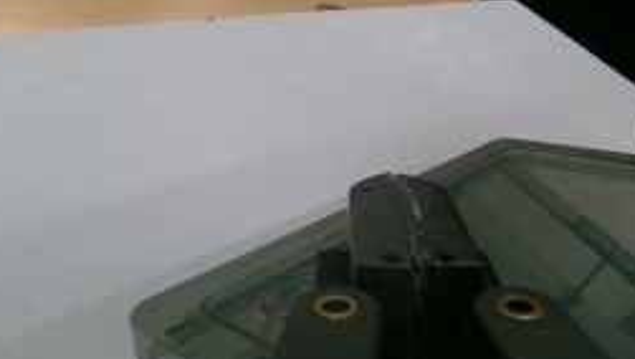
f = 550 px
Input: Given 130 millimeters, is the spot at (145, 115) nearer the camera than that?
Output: no
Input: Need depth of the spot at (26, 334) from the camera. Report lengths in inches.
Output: 6.7 inches
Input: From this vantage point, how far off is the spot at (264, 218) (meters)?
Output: 0.240 meters
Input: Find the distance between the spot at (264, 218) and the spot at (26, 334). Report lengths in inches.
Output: 4.0 inches
